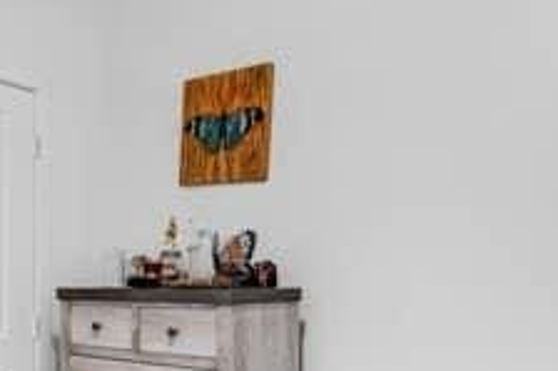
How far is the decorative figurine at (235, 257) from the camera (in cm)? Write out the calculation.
Edges: (239, 230), (239, 286)
Real size ~ 20.5 cm
Size in pixels = 286 - 230 = 56 px
Focal length ~ 650 px
Distance from the camera = focal length * real size / size in pixels = 650 * 20.5 / 56 = 237.9 cm
